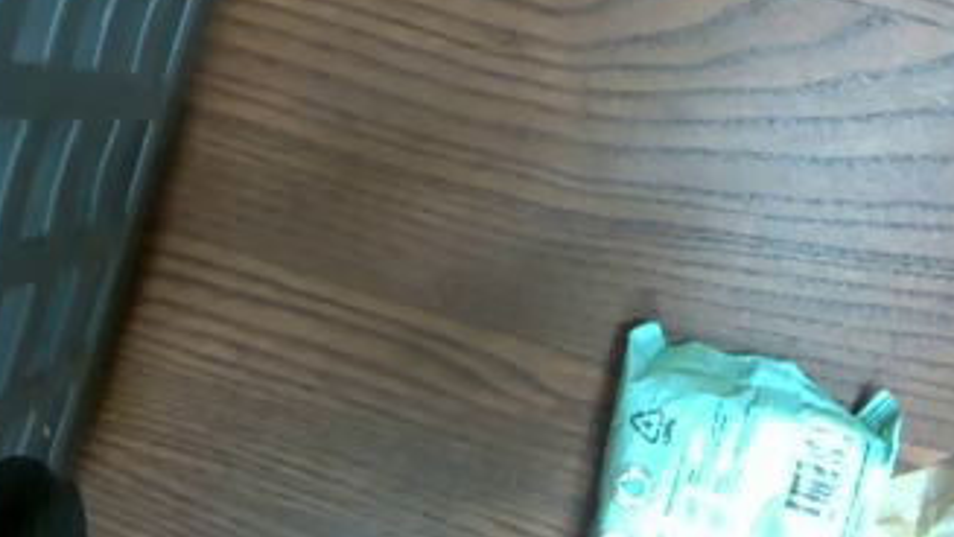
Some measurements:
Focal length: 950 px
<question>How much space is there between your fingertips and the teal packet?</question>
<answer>17.9 cm</answer>
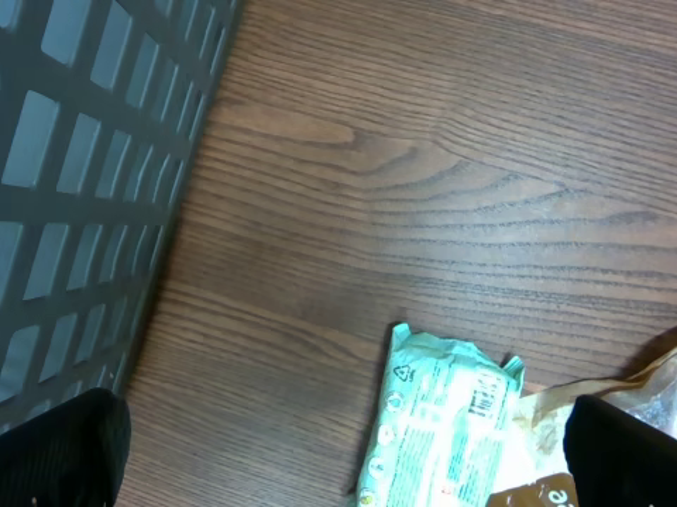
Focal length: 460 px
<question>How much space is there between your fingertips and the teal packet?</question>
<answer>17.9 cm</answer>
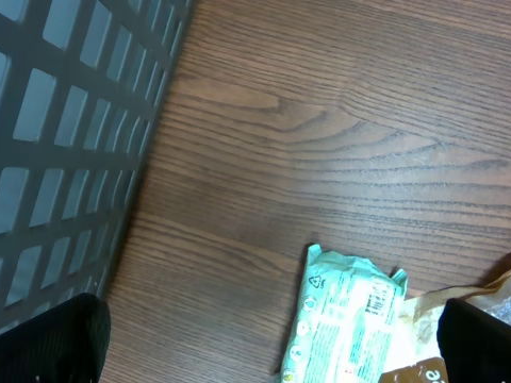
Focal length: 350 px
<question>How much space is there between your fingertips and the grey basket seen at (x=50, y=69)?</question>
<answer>12.0 cm</answer>
